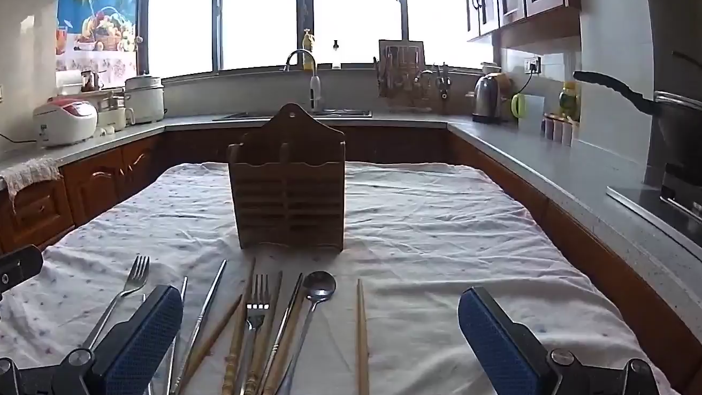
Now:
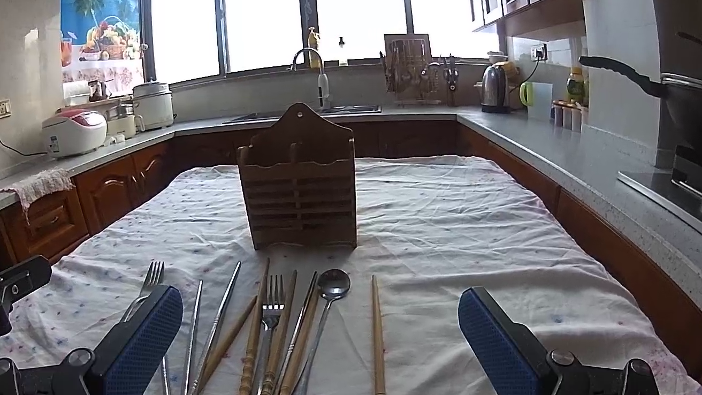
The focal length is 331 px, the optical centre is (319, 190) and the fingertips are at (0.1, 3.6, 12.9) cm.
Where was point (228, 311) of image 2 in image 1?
[212, 309]
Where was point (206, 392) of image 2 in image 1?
[189, 390]
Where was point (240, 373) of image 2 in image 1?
[223, 372]
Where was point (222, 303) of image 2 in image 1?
[206, 300]
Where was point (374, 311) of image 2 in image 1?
[359, 314]
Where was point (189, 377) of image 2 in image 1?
[172, 374]
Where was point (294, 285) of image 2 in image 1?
[279, 285]
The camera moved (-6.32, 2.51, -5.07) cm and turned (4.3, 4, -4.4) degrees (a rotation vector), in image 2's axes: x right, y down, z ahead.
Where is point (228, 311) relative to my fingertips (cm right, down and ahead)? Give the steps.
Match in image 1: (212, 309)
Lens distortion: too large to triangulate
Estimated depth ≈ 31.5 cm
Right of the camera ≈ -9.3 cm
Down from the camera ≈ 12.4 cm
From the fingertips = (right, down, depth) - fingertips = (-9.3, 12.4, 31.5) - (0.1, 3.6, 12.9) = (-9.4, 8.8, 18.6) cm
Would the fingertips close on that exact spot? no
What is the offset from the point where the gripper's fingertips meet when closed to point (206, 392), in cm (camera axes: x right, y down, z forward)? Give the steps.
Match in image 1: (189, 390)
Lens distortion: too large to triangulate
Estimated depth ≈ 21.3 cm
Right of the camera ≈ -8.8 cm
Down from the camera ≈ 15.8 cm
From the fingertips = (right, down, depth) - fingertips = (-8.8, 15.8, 21.3) - (0.1, 3.6, 12.9) = (-8.9, 12.2, 8.4) cm
Would the fingertips close on that exact spot? no
